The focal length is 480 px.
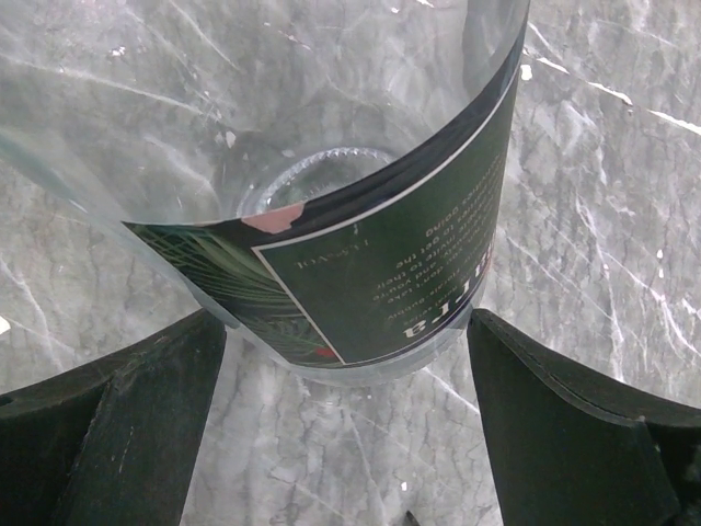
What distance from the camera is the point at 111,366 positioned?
96 mm

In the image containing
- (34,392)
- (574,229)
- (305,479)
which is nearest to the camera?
(34,392)

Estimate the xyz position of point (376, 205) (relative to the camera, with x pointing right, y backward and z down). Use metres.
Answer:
(0.004, -0.071, -0.009)

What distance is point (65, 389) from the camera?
83 mm

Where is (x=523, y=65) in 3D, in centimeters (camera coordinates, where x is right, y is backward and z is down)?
(8.1, -21.9, -9.2)

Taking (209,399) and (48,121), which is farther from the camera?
(48,121)

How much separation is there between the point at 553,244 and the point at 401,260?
17.4 cm

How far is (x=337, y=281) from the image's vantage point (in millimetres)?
83

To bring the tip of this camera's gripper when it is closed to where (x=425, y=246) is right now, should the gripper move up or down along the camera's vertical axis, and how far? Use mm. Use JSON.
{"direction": "up", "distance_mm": 21}

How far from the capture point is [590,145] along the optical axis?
23.2cm

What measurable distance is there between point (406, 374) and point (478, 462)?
6.1 cm

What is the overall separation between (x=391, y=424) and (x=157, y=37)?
18.8cm

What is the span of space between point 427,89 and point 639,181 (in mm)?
127

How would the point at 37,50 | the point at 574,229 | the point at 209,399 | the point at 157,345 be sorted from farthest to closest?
the point at 574,229 → the point at 37,50 → the point at 209,399 → the point at 157,345

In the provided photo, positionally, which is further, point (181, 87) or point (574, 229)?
point (574, 229)

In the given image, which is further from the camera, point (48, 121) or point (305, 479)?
point (305, 479)

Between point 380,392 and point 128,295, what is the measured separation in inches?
4.47

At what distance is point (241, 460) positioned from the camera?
0.662 ft

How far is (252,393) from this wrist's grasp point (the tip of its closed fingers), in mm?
74

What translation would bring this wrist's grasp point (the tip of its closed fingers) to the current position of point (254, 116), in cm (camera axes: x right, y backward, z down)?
(-3.6, -4.2, -7.7)

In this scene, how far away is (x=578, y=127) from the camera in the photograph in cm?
22.9

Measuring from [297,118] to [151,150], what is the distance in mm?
58

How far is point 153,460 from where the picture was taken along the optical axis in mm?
102

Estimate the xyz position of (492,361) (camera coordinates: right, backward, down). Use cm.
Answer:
(3.6, -11.9, 2.5)

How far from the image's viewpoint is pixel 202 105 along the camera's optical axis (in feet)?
0.610

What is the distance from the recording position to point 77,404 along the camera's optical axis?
7.6cm

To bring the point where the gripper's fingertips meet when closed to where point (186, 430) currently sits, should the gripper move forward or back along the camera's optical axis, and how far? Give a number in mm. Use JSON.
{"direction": "back", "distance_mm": 29}
